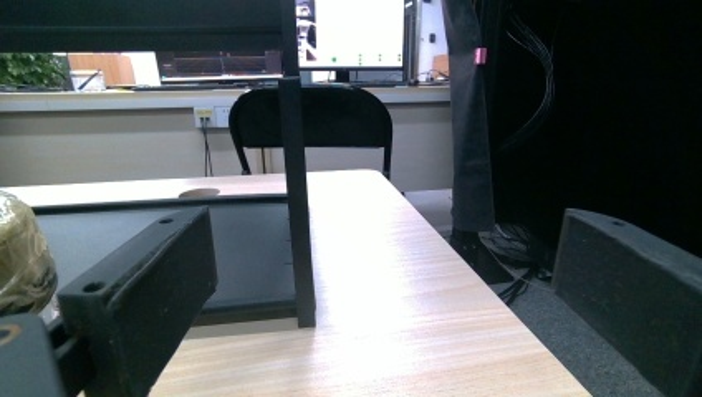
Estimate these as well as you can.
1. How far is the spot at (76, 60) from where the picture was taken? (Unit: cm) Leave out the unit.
349.5
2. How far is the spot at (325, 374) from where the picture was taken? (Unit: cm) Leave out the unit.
15.7
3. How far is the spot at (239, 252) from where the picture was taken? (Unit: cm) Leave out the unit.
27.0
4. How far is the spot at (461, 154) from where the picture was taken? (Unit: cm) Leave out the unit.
128.9
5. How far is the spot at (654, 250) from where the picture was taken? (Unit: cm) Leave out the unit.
7.1
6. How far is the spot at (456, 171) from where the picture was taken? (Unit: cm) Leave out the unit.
132.0
